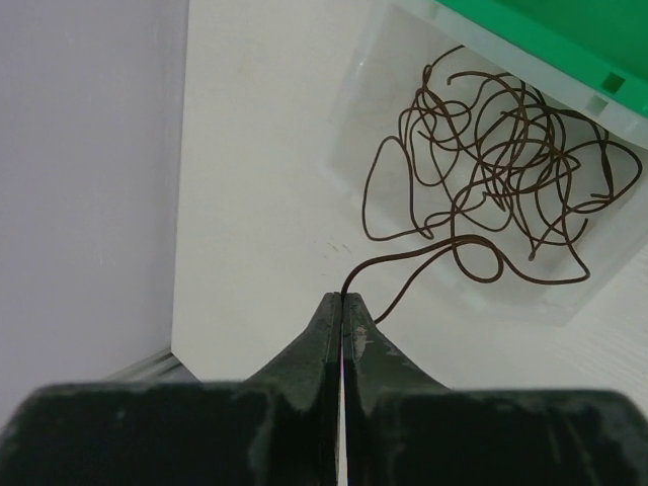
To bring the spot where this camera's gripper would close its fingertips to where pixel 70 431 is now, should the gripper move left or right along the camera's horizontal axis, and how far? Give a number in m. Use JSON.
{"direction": "left", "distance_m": 0.025}

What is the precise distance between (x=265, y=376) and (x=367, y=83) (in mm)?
215

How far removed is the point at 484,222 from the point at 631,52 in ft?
0.412

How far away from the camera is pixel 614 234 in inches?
8.33

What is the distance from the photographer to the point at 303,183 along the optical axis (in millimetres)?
405

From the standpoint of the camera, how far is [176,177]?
0.547 meters

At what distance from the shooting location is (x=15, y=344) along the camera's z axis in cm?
51.2

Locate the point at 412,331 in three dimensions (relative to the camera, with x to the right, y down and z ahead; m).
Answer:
(0.075, 0.075, 0.365)

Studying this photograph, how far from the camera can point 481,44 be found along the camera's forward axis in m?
0.197

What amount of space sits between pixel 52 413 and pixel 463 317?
0.326m

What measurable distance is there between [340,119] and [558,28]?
13.2 cm

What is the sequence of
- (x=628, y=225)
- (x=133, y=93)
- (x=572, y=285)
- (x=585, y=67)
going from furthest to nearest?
(x=133, y=93) > (x=572, y=285) > (x=628, y=225) > (x=585, y=67)

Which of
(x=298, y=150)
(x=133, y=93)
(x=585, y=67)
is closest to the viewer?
(x=585, y=67)

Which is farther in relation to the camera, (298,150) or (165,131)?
(165,131)

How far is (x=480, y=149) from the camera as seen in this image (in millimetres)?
282

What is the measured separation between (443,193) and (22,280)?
0.449 m

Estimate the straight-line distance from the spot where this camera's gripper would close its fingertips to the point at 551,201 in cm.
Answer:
18.0

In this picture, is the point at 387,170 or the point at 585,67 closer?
the point at 585,67

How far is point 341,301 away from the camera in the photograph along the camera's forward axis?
0.428 ft

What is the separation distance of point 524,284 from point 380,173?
0.439ft

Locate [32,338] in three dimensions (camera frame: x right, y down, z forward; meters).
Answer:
(-0.337, 0.111, 0.523)

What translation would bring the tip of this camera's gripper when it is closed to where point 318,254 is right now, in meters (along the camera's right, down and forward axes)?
(-0.011, -0.008, 0.266)

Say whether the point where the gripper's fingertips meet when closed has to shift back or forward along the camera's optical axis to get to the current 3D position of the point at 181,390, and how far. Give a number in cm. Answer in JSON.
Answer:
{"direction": "back", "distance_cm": 11.5}

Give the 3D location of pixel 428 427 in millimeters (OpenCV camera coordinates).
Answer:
(7, 13, 31)

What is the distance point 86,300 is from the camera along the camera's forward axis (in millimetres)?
552

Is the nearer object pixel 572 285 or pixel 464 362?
pixel 572 285

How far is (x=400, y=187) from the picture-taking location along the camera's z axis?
0.334 m
